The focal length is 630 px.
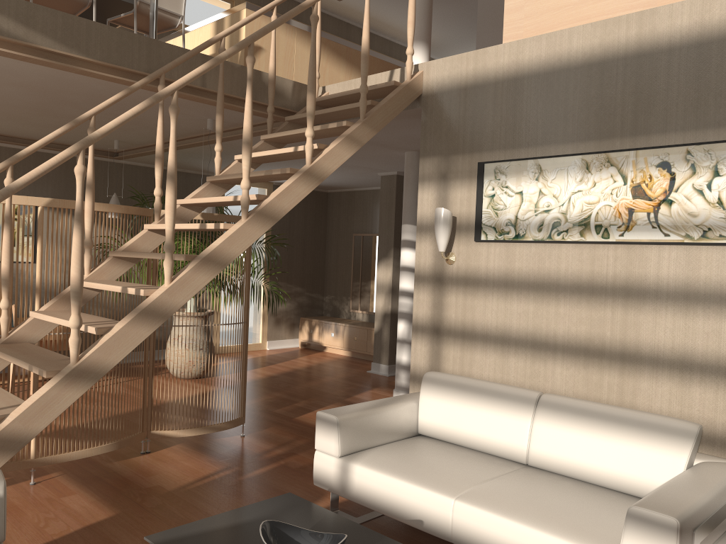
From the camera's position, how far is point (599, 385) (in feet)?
11.0

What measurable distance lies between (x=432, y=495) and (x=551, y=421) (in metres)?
0.72

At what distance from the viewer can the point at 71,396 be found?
2.65 m

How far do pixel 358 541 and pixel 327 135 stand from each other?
2.63 meters

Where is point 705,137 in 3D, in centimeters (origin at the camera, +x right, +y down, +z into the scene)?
(163, -64, 300)

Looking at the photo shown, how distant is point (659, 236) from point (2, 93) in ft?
15.0

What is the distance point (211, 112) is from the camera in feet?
16.3

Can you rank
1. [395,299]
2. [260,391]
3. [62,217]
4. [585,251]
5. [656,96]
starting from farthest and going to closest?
[395,299] > [260,391] > [62,217] > [585,251] > [656,96]

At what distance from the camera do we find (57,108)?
16.6 feet

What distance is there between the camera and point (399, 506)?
2837 mm

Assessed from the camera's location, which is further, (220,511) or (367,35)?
(367,35)

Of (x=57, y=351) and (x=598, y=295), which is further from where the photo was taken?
(x=57, y=351)

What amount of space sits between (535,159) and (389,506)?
2.06 meters

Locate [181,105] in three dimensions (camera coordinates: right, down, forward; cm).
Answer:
(-139, -127, 480)

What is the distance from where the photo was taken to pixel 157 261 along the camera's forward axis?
4.22 meters

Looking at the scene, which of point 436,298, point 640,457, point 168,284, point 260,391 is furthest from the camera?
point 260,391

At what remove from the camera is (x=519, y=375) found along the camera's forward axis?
3674 millimetres

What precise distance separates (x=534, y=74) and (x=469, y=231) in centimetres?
99

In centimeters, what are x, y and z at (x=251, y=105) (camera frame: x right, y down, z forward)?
(-58, -86, 325)

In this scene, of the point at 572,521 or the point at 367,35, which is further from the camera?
the point at 367,35

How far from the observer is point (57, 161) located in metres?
2.58

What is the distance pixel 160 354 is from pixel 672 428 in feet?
21.2

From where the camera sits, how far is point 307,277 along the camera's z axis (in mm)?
9540
